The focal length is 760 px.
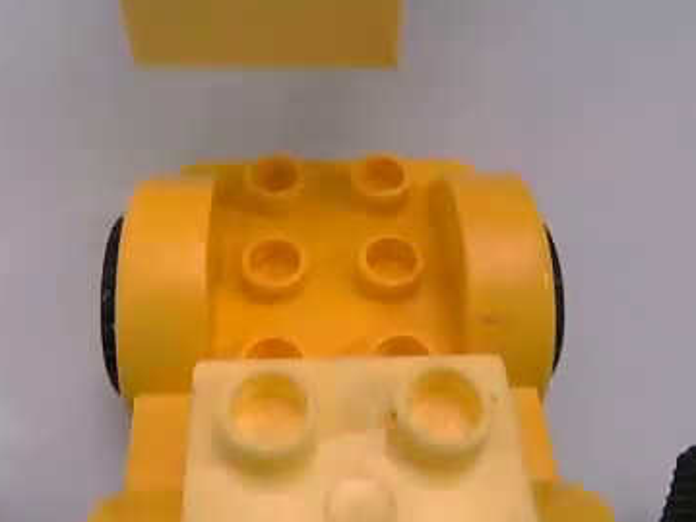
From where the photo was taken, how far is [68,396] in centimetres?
11.7

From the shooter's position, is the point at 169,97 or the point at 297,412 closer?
the point at 297,412

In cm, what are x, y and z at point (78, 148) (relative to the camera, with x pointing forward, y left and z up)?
(15.1, 5.5, 2.3)

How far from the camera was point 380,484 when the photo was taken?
0.071m

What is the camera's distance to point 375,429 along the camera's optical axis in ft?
0.243

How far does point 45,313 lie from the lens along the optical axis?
0.414ft

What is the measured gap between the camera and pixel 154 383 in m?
0.094

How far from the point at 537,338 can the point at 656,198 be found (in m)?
0.070

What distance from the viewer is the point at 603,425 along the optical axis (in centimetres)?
12.0

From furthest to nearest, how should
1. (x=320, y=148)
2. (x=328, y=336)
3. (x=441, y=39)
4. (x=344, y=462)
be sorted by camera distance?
(x=441, y=39), (x=320, y=148), (x=328, y=336), (x=344, y=462)

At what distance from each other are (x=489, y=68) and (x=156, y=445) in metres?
0.121

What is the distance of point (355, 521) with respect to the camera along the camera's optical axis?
6.8 centimetres

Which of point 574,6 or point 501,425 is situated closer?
point 501,425

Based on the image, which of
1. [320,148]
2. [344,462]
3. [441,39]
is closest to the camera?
[344,462]

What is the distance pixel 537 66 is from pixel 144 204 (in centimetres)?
11.0

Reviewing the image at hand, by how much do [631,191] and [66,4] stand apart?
13.8 centimetres

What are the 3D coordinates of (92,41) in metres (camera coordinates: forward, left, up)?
(0.173, 0.060, 0.051)

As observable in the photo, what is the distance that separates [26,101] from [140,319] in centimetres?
8.9

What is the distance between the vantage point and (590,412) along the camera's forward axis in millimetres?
121

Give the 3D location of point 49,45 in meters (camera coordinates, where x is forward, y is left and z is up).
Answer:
(0.171, 0.069, 0.050)

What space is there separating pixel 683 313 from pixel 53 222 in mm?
114

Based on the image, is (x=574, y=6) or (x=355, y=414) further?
(x=574, y=6)

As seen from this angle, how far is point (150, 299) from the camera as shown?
9.4 cm
